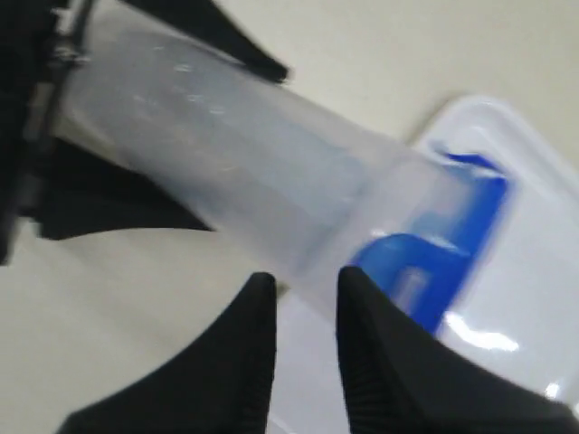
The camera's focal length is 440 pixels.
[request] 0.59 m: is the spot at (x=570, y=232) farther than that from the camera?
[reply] no
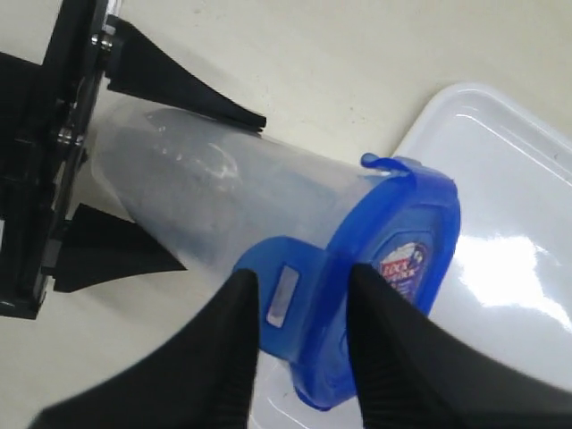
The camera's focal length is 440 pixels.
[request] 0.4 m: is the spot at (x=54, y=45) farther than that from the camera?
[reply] no
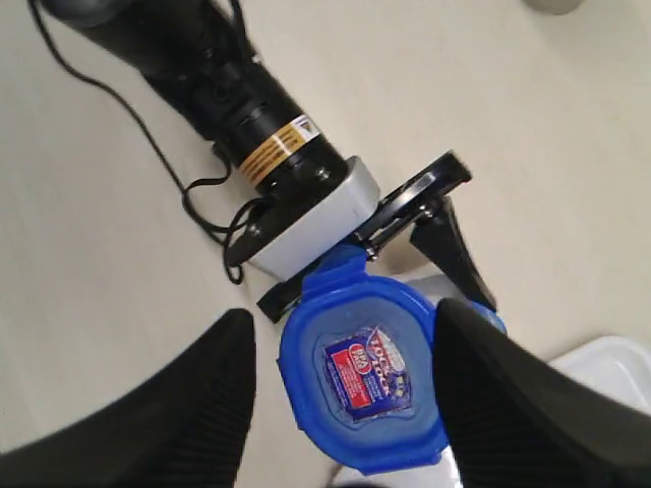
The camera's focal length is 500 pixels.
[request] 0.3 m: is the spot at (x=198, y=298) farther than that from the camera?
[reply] yes
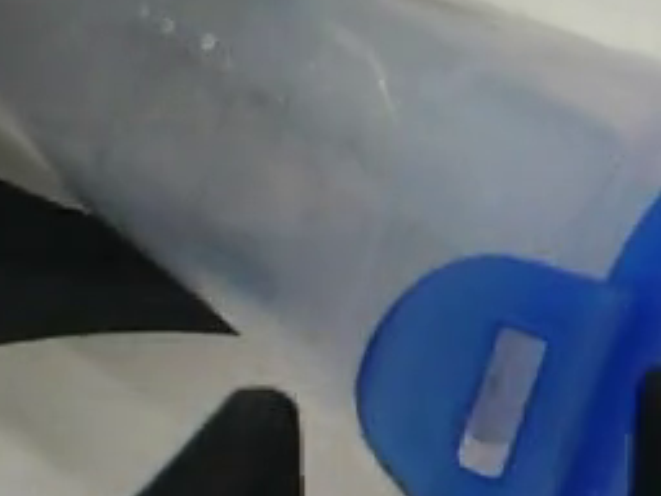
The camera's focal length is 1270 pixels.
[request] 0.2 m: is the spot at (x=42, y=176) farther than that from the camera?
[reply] yes
